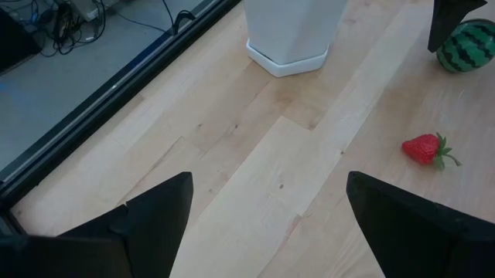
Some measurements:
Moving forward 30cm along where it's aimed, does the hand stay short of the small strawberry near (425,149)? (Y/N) N
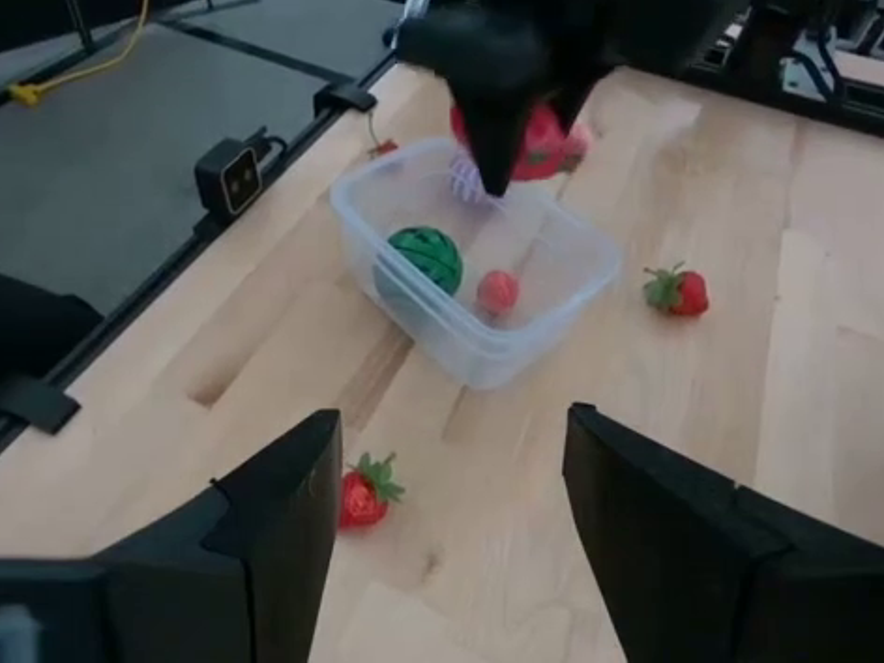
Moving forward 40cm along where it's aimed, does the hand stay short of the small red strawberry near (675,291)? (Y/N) N
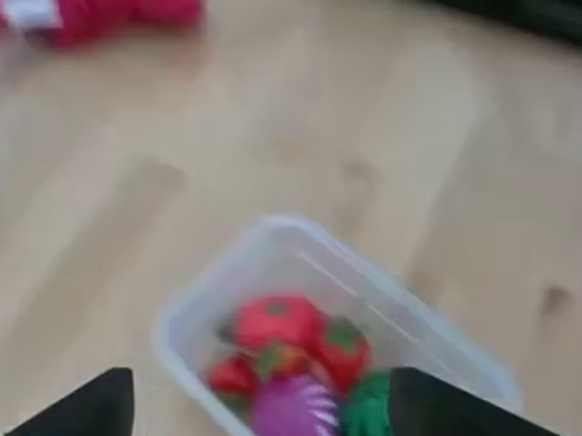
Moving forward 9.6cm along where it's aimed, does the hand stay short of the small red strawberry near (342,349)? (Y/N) Y
